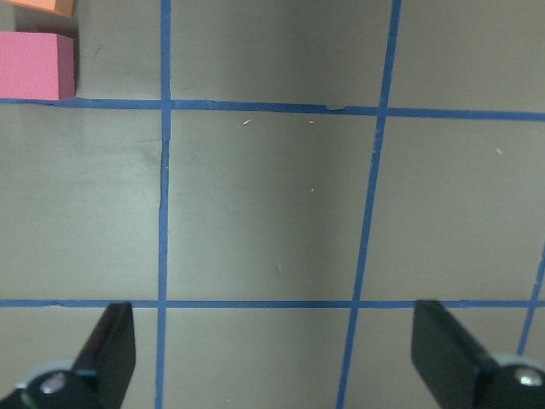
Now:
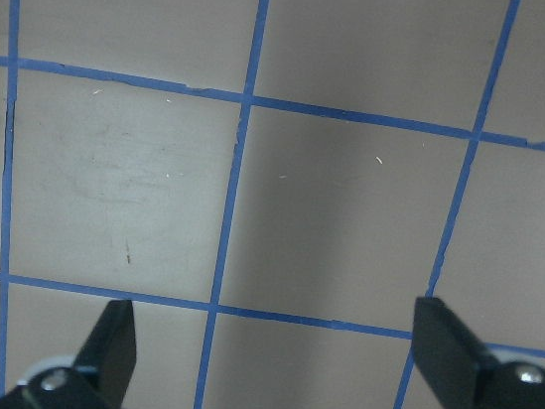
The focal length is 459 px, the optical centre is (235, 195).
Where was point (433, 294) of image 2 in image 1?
hidden
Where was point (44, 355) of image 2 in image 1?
hidden
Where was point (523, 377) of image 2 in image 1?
on the gripper
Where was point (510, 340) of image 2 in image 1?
hidden
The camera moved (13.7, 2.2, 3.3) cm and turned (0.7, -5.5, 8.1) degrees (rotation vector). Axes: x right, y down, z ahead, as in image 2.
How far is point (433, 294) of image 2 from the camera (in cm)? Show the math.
In image 1: hidden, so can't triangulate
Depth by eye ≈ 50.9 cm
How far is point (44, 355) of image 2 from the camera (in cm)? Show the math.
In image 1: hidden, so can't triangulate
Depth by eye ≈ 51.6 cm
